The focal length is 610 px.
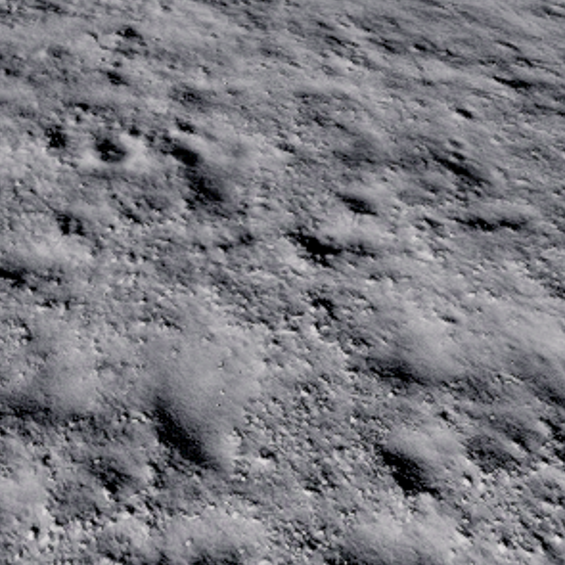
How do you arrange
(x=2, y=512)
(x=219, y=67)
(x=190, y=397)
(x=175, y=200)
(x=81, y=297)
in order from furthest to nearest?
(x=219, y=67)
(x=175, y=200)
(x=81, y=297)
(x=190, y=397)
(x=2, y=512)

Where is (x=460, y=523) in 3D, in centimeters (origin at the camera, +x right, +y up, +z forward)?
(172, -226, 596)

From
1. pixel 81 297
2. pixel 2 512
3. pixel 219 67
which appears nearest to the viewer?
pixel 2 512

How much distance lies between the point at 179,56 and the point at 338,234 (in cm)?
619

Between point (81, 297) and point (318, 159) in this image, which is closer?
point (81, 297)

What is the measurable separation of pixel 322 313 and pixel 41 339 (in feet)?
11.0

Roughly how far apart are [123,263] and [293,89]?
500 cm

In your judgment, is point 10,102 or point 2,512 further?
point 10,102

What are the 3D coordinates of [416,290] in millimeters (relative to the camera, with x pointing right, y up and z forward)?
(1771, -78, 7893)

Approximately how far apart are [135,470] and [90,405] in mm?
976

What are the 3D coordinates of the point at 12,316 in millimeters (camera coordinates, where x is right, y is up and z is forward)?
(-3235, -358, 8101)

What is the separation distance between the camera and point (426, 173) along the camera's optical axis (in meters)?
9.48

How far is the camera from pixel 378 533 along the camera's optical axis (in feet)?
19.6

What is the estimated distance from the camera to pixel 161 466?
261 inches

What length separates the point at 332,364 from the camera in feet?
23.8

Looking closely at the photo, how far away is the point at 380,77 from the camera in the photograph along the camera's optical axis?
37.9ft

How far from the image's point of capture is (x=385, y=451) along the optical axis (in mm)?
6507

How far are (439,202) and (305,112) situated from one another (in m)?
3.29

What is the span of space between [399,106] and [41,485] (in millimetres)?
8032

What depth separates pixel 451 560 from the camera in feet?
18.9

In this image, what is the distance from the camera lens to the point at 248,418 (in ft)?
22.6

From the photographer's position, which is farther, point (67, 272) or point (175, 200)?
point (175, 200)

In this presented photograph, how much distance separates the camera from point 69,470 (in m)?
6.70
